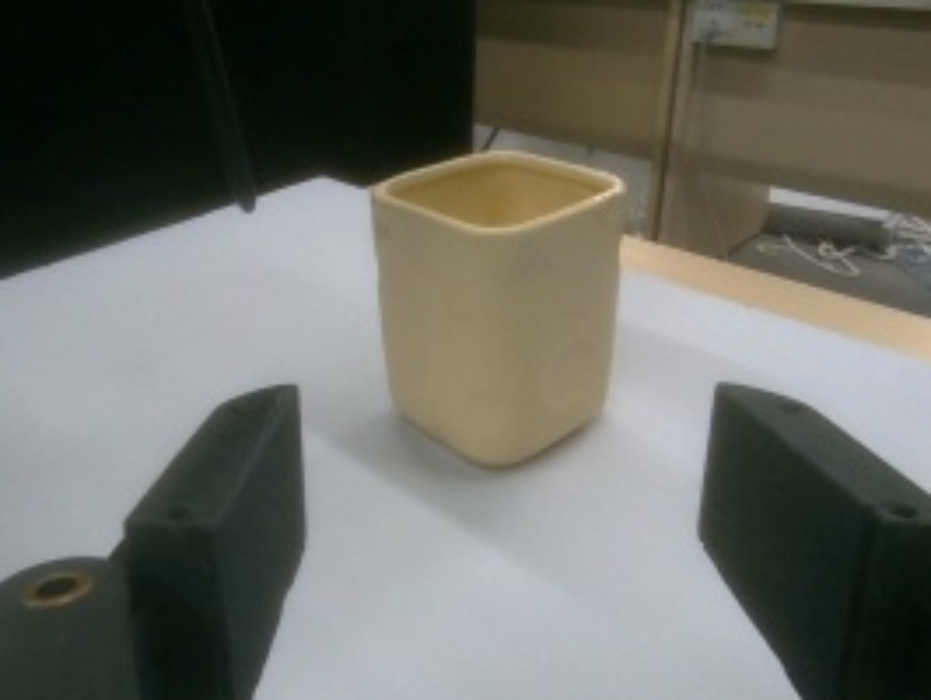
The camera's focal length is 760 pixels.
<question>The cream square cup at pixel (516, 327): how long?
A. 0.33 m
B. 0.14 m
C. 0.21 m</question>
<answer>B</answer>
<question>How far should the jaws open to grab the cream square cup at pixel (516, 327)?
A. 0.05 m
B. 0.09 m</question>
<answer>B</answer>
